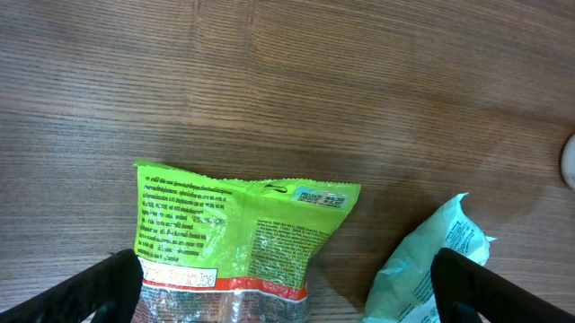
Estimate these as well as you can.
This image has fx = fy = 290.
What's the distance from my viewpoint to the pale teal plastic packet at pixel column 400, row 300?
Answer:
21.3 cm
sideways + vertical offset from gripper axis to the pale teal plastic packet at pixel column 400, row 300
Answer:
Right: 8.3 cm, then down: 11.3 cm
Operator check: the green snack bag at pixel column 232, row 233 left or right of TCP?
Answer:
Left
How far forward must the end effector still travel before its fingertips draw even with the green snack bag at pixel column 232, row 233?
Answer:
7.1 cm
